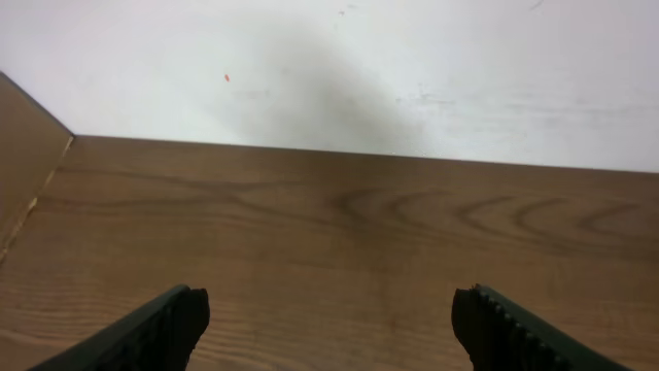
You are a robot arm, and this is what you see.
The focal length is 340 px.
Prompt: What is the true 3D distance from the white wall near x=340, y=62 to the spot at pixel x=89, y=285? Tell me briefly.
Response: approx 502 millimetres

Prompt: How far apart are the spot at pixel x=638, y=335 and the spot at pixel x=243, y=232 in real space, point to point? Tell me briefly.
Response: It's about 590 millimetres.

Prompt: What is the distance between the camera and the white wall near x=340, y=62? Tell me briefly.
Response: Estimated at 432 millimetres.

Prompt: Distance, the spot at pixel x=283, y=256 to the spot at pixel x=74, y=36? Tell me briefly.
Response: I'd say 414 millimetres.

